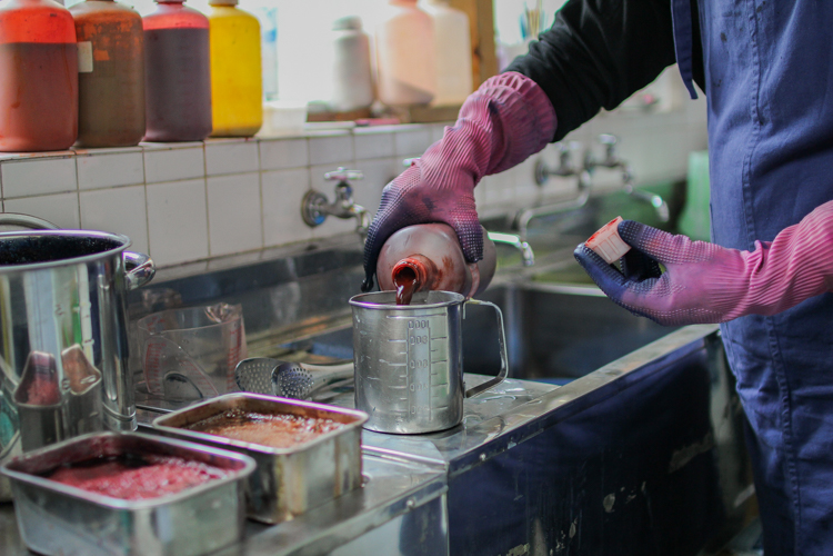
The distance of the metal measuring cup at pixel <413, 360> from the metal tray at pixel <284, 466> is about 21 centimeters.
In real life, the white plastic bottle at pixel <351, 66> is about 15 centimeters long.
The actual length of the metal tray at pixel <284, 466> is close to 19 centimeters.
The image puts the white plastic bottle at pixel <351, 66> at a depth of 210 centimeters.
